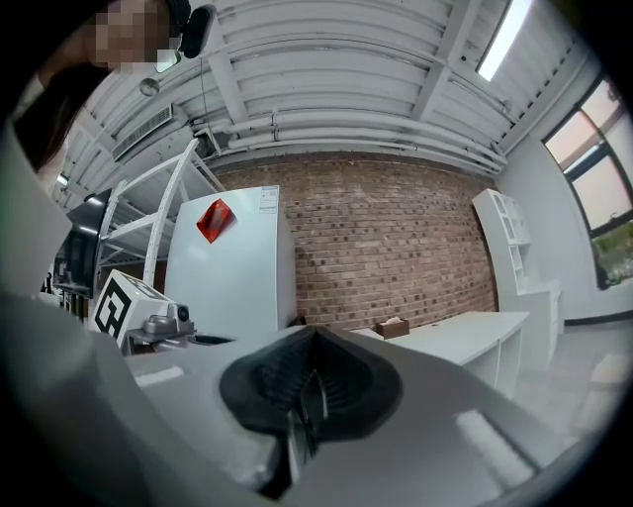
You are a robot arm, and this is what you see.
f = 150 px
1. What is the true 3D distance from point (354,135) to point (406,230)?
1.06 metres
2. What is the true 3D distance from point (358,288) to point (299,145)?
1.66 metres
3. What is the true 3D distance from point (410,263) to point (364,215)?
0.58 metres
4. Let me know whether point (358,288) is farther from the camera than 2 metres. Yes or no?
no
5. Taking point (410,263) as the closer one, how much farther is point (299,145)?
0.37 metres
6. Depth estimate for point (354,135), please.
1.25 metres
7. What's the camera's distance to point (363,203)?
1.29 metres
